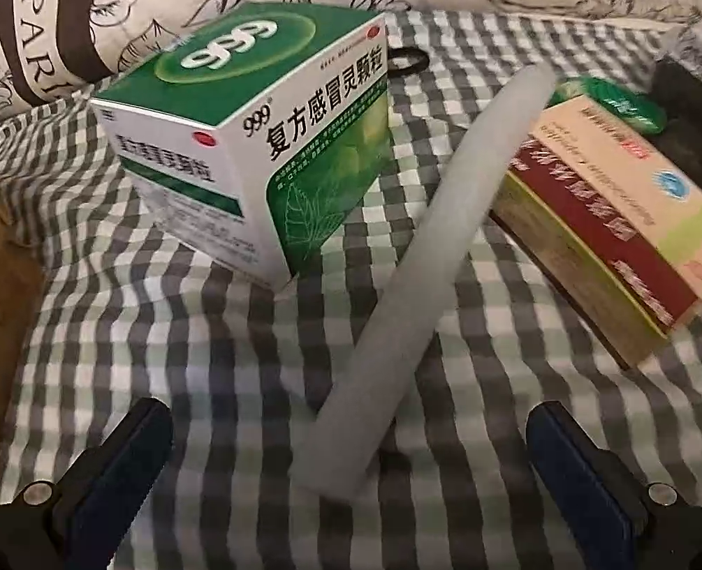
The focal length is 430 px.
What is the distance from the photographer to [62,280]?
0.601 ft

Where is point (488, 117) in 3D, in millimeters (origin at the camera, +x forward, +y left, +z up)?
(148, -52, 63)

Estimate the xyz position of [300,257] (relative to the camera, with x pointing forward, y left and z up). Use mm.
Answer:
(161, 19, 10)

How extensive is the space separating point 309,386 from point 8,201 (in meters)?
0.247

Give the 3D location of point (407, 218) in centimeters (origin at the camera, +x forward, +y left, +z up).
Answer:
(17.4, -2.3, 2.7)

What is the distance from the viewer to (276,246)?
148 mm

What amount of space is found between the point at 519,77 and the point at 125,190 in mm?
204

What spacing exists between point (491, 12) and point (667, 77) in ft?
0.514

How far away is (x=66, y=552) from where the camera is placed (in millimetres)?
52

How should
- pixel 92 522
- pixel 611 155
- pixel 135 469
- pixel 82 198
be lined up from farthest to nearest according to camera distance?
pixel 82 198, pixel 611 155, pixel 135 469, pixel 92 522

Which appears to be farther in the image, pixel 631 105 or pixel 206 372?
pixel 631 105

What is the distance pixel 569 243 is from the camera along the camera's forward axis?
0.433 feet

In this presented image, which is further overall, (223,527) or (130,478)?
(223,527)

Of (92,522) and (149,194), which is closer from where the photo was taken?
(92,522)

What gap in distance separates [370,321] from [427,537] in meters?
0.071

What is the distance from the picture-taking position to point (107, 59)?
0.866ft

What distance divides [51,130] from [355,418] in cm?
31.1

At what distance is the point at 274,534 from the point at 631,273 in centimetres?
13.8

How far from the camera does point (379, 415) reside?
126mm

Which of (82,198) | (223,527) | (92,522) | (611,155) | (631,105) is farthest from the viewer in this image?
(82,198)

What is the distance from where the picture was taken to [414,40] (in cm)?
25.3

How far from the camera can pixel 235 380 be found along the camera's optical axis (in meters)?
0.144

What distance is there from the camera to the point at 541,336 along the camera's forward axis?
13.8 centimetres
